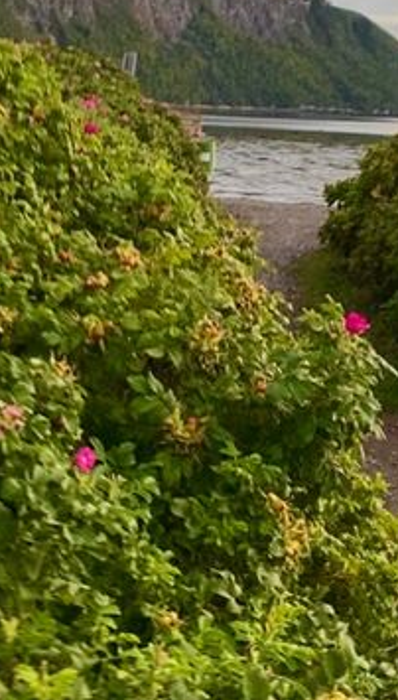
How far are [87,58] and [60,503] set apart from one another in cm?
674

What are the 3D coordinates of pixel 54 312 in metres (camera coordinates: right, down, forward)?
(-0.45, -0.12, 3.40)

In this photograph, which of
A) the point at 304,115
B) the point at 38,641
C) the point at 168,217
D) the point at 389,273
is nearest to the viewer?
the point at 38,641

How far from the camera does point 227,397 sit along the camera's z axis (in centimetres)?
319

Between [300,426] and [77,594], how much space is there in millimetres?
1000

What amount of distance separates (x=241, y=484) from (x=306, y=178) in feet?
55.4

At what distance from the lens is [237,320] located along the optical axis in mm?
3580

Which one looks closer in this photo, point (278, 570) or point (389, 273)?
point (278, 570)

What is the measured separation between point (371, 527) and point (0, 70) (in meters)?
2.50

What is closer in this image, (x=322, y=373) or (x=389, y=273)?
(x=322, y=373)

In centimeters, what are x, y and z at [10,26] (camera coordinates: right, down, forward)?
(-1315, -2241, 7283)

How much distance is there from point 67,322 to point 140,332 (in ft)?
0.73

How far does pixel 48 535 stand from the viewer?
2.41 metres

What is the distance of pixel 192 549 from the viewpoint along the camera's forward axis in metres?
2.97

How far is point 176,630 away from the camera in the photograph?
248 cm

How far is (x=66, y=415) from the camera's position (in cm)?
269

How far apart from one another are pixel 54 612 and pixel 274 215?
14106 mm

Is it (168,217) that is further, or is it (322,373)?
(168,217)

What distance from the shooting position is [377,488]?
4.55 m

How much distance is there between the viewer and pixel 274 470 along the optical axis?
3033 mm

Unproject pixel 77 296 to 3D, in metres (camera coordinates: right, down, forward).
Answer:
(-0.40, -0.18, 3.55)

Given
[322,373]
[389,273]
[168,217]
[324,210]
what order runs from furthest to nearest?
[324,210], [389,273], [168,217], [322,373]

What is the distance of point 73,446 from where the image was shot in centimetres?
287
